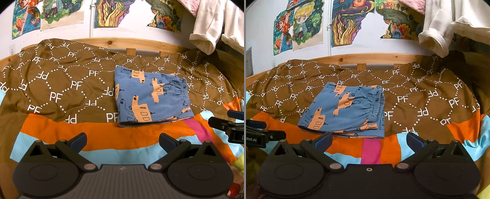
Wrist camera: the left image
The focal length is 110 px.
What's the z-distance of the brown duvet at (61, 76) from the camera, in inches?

10.6 inches

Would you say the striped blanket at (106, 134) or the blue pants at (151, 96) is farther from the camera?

The blue pants

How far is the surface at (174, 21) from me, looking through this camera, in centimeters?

50.2 centimeters

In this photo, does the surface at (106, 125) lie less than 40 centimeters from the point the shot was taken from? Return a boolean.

True

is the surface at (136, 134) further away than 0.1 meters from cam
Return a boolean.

True

